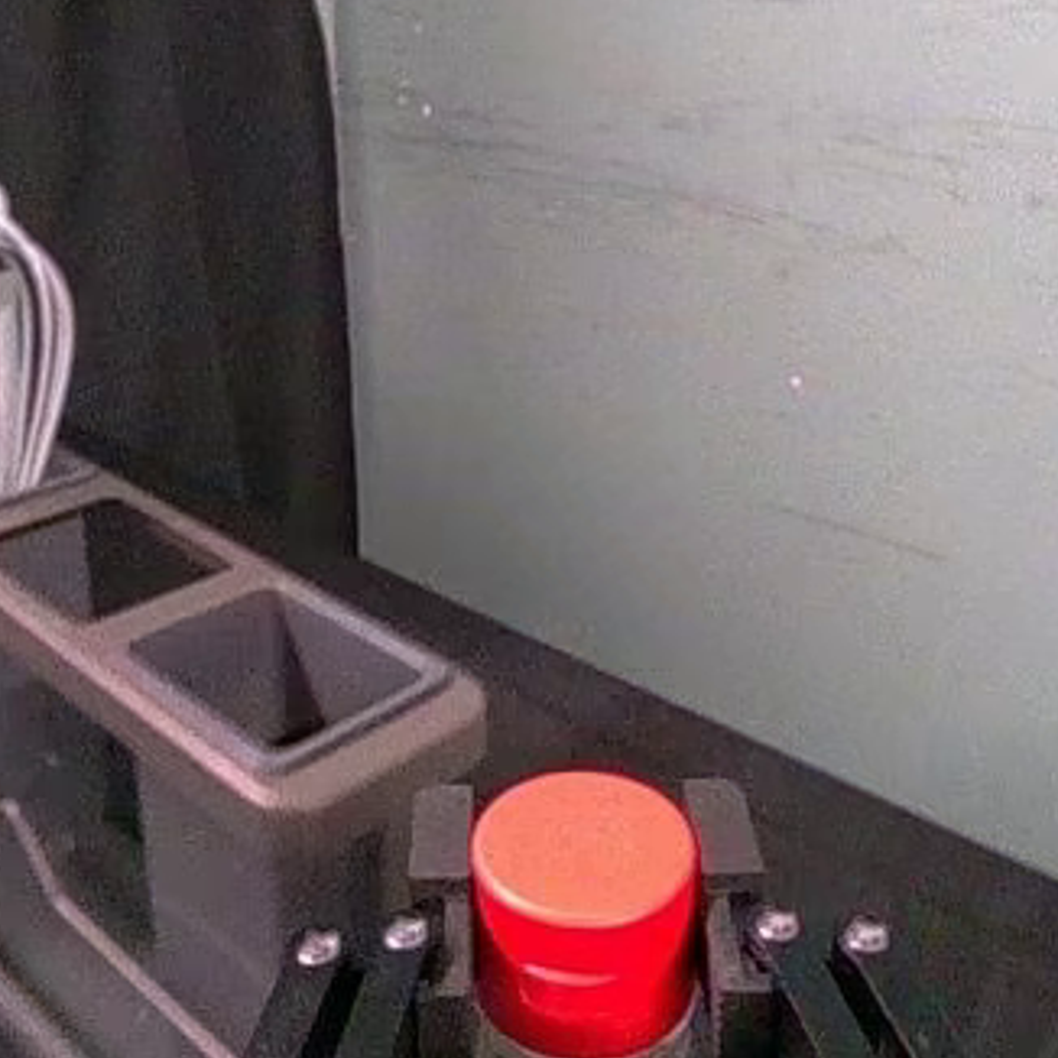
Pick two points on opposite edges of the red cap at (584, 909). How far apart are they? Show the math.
Actual size ≈ 2.7 cm
Opposite edges: (584, 774), (584, 1056)
Apparent size = 1056 - 774 = 282 px
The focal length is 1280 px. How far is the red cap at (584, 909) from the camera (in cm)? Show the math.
Distance = focal length · actual size / apparent size = 1280 · 2.7 / 282 = 12.3 cm
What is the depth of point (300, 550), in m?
0.671
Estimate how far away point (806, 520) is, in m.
0.833
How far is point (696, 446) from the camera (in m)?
0.874
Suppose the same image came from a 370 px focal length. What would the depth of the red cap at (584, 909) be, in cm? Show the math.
Distance = focal length · actual size / apparent size = 370 · 2.7 / 282 = 3.5 cm
